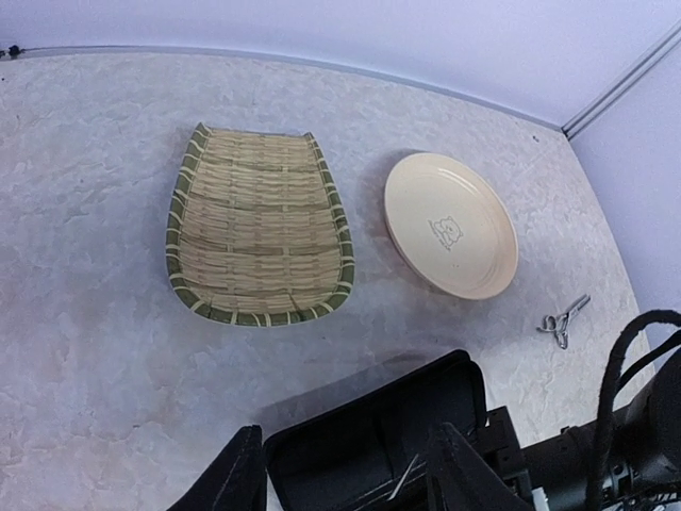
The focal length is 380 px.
**Question:** Trimming one side off the image so that the cream round plate at (450, 226) stays in, which side goes, the left or right?
**Answer:** Left.

**Question:** If the image were rotated a full 360 degrees, which side would the cream round plate at (450, 226) be on, left or right?
**Answer:** Right.

